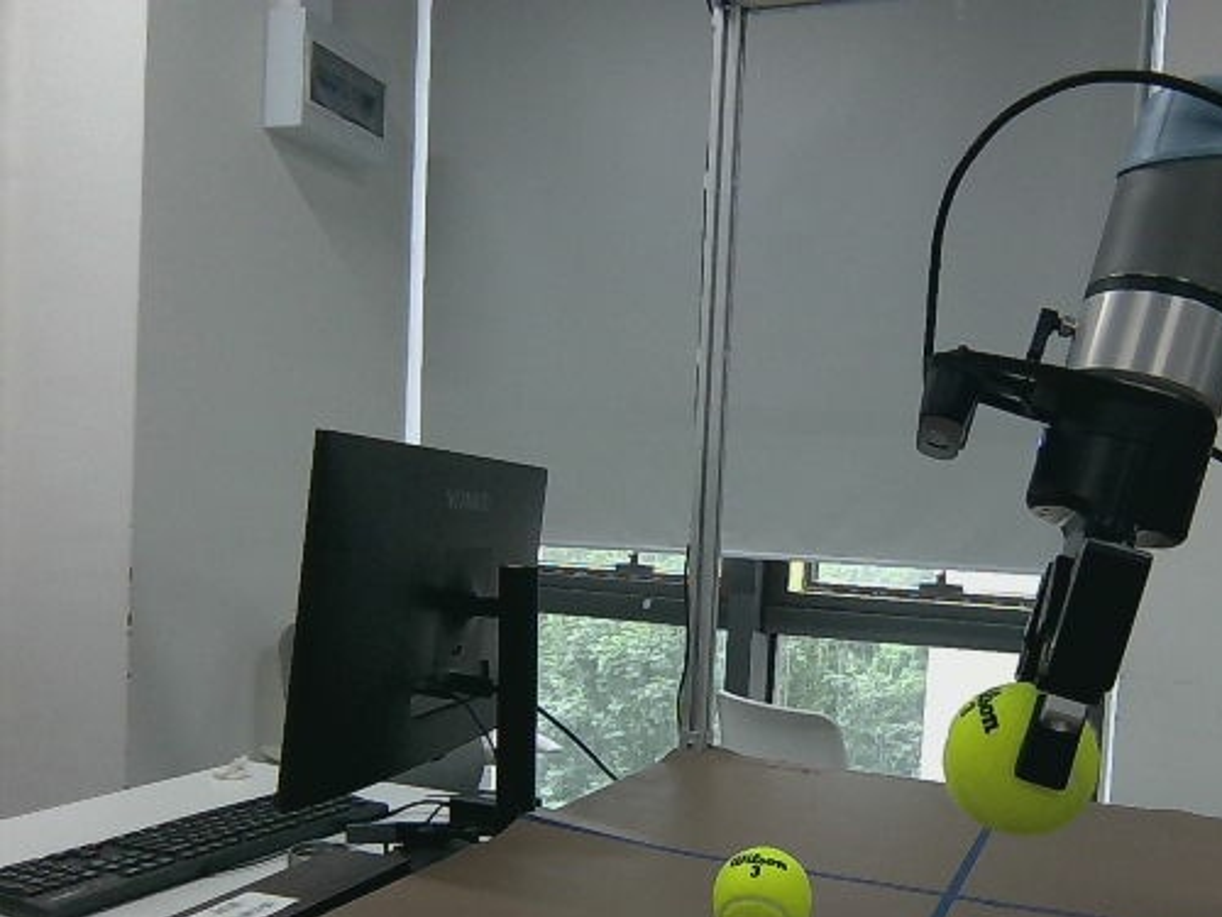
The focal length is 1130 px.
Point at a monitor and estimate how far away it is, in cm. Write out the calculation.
Location: (416, 624)
Edges: (406, 773), (419, 446)
Span in pixels = sqrt((419 - 406)**2 + (773 - 446)**2) = 327 px
Real span ~ 31.7 cm
Depth = focal length * real span / span in pixels = 1130 * 31.7 / 327 = 109.5 cm
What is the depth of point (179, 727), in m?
2.245
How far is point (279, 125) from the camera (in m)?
2.351
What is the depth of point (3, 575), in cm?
220.6
